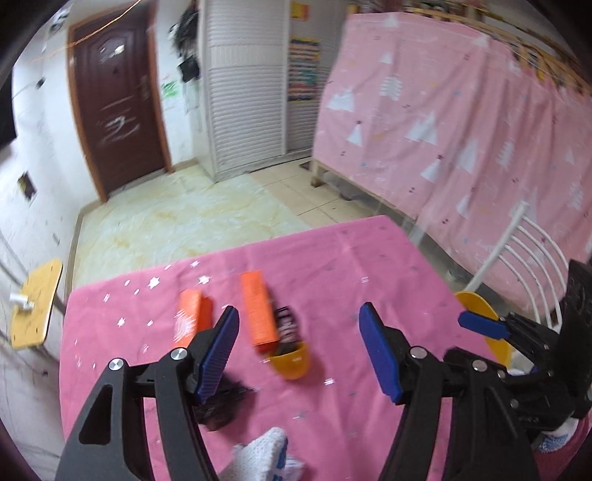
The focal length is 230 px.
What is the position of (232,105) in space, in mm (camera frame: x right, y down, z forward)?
(-518, -1174, 1489)

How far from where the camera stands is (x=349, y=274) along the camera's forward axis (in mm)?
295

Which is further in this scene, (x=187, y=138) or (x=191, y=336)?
(x=187, y=138)

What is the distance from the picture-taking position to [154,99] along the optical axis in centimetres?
145.3

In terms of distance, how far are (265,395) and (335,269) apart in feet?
0.60

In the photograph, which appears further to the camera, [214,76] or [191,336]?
[214,76]

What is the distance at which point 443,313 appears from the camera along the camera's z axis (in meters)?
0.25

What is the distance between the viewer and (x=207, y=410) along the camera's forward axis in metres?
0.15

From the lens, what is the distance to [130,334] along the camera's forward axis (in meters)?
0.21

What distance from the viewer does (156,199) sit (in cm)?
169.9

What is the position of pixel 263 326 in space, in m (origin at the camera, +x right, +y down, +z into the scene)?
(-0.033, 0.074, 0.215)

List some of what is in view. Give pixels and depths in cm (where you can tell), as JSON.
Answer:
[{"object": "pink curtain", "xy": [444, 111], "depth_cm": 85.6}, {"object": "cup", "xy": [291, 361], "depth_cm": 18.3}, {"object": "white chair", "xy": [529, 252]}, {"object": "boxes", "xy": [257, 313], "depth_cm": 22.5}, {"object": "yellow stool", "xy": [35, 300]}]

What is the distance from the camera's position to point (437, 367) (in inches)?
2.38

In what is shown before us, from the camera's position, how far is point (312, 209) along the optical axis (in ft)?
5.39

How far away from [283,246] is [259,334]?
147mm

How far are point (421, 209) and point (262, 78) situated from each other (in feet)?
5.19

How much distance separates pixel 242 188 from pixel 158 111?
120.0 cm

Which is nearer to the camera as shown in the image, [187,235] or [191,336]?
[191,336]
